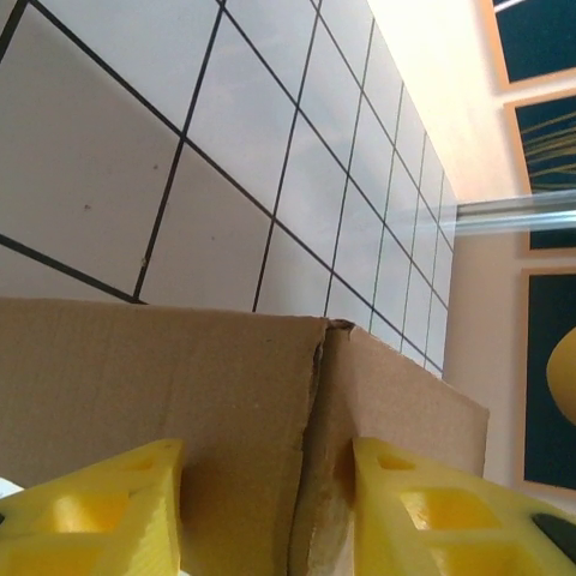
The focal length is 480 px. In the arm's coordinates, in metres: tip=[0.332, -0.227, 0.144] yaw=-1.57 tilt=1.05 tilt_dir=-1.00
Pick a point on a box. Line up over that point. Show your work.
Box: at (51, 387)
Going straight down, the gripper lands at: (113, 430)
Offset right in the picture ≈ 0.000 m
Offset up in the picture ≈ 0.008 m
Picture right, in the arm's axes = (cos(yaw), sin(yaw)) = (cos(-1.57), sin(-1.57)) = (0.001, -1.000)
Picture up, in the arm's axes = (-sin(yaw), cos(yaw)) = (1.000, 0.001)
Move = offset right × picture right + offset up × picture up = 0.000 × (0.001, -1.000) + 0.008 × (1.000, 0.001) = (0.008, 0.000) m
New position = tip + move = (0.332, -0.227) + (0.008, 0.000) = (0.340, -0.227) m
Distance to move = √(0.008² + 0.000²) = 0.008 m
Lined up already (within 0.02 m)? 0.008 < 0.02, so yes
